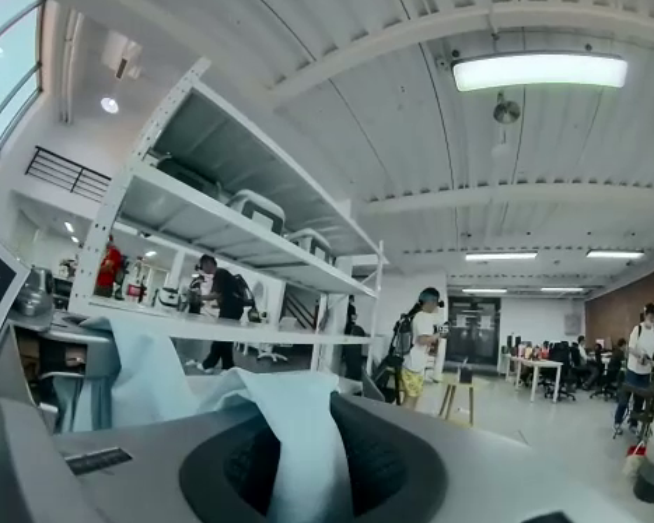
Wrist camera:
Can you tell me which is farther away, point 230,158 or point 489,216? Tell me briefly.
Comparing how far point 230,158 and point 489,216 are from the camera, the farther is point 489,216.
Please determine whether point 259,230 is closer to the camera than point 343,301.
Yep.
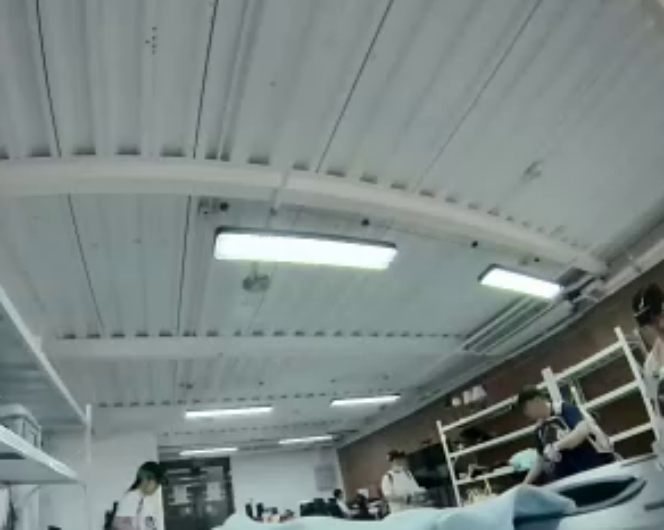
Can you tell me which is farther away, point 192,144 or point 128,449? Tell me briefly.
Comparing how far point 192,144 and point 128,449 are from the camera, the farther is point 128,449.
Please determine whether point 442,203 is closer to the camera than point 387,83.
Nope.
